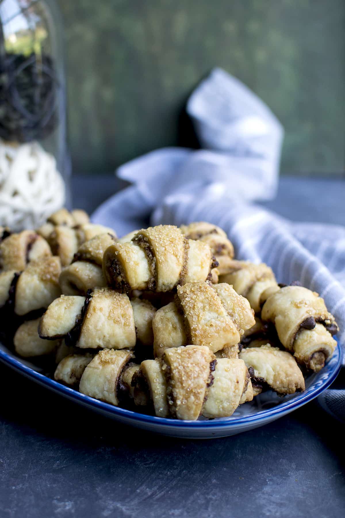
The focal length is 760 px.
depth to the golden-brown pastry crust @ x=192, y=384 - 39 cm.
